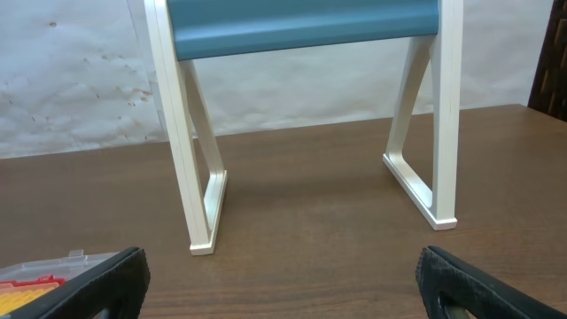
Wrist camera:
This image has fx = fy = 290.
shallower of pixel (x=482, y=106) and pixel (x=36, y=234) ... pixel (x=36, y=234)
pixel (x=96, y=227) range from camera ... 40 centimetres
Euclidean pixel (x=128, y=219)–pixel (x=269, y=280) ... 23 centimetres
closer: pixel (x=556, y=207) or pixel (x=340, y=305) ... pixel (x=340, y=305)
